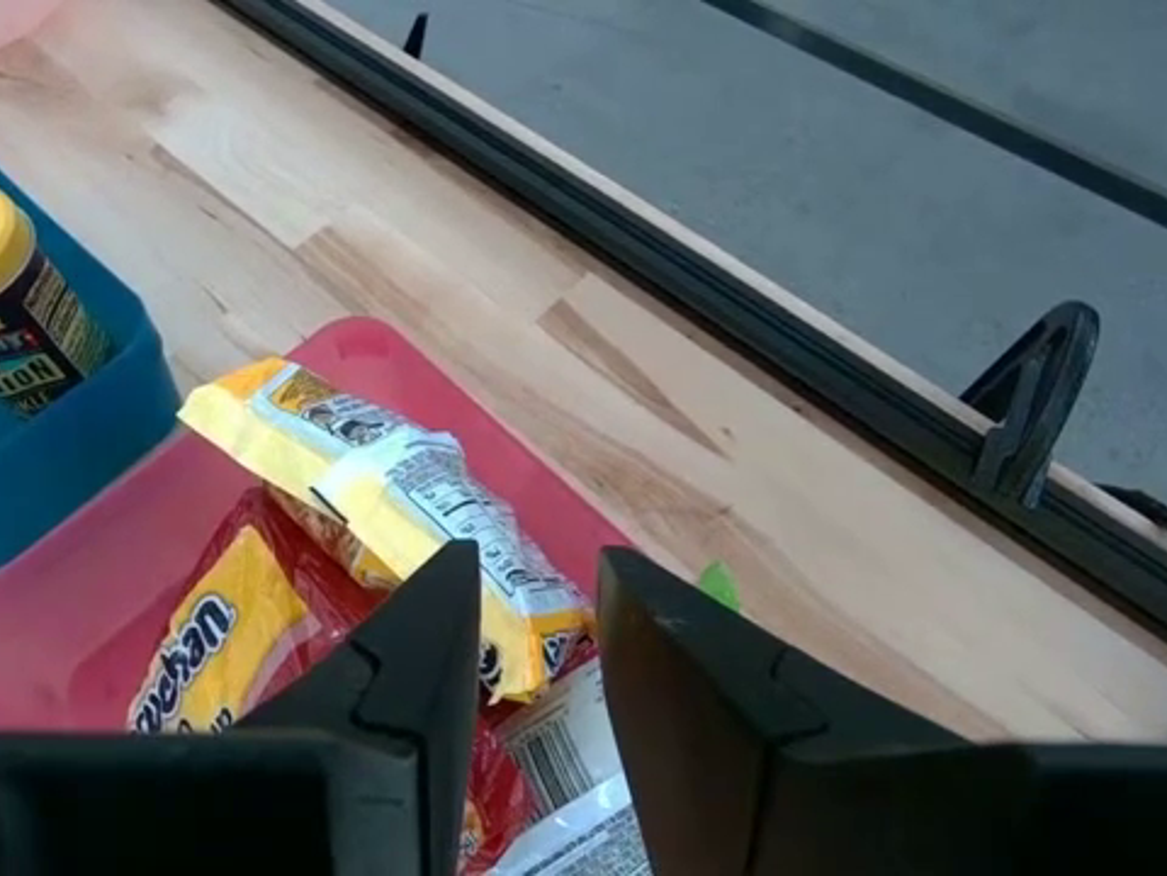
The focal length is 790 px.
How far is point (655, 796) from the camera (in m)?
0.081
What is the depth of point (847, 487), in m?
0.326
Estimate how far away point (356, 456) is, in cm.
20.1
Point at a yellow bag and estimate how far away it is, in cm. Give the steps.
Position in the image: (378, 475)
Opposite edges: (249, 366), (565, 655)
Span in pixels = sqrt((565 - 249)**2 + (655 - 366)**2) = 428 px
Actual span ~ 11.5 cm
Distance = focal length * actual span / span in pixels = 790 * 11.5 / 428 = 21.2 cm
